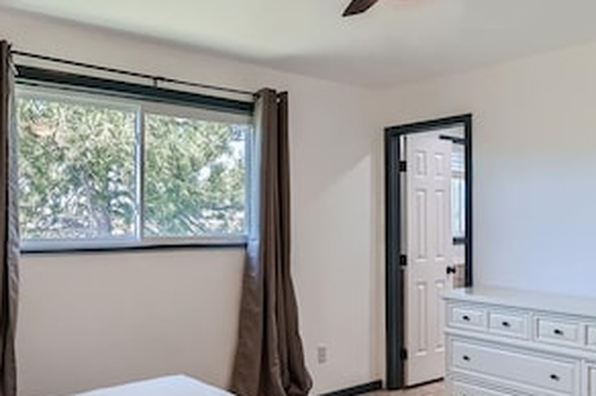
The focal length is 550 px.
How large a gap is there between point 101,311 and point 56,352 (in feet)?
1.04

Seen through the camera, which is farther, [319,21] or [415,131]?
[415,131]

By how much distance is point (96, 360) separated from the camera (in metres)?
2.83

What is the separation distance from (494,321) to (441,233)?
4.78 feet

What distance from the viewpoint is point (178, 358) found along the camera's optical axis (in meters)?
3.21

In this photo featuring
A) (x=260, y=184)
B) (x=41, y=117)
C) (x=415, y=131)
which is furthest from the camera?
(x=415, y=131)

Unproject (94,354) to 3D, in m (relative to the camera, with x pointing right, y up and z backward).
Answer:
(-1.10, -0.85, -2.82)

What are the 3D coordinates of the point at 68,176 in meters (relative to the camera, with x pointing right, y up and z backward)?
(-1.25, 0.11, -2.83)

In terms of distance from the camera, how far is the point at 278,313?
11.6 feet

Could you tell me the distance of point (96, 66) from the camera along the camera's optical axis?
9.45 feet

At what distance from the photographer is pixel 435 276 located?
470 centimetres

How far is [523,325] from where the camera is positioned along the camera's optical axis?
325 centimetres

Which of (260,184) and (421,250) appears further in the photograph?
(421,250)

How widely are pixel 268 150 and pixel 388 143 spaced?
1234 millimetres

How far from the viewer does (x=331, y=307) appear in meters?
4.09

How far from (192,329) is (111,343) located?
55 centimetres

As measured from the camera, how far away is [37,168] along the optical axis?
271 cm

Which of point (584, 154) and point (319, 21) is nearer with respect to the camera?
point (319, 21)

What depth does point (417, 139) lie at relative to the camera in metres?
4.60

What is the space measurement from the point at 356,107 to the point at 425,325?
1812 millimetres

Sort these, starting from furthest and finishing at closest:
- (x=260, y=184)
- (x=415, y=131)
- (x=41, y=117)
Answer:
1. (x=415, y=131)
2. (x=260, y=184)
3. (x=41, y=117)

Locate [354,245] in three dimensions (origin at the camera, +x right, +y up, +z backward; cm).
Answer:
(38, -37, -427)

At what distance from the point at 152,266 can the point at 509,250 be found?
2.29 metres
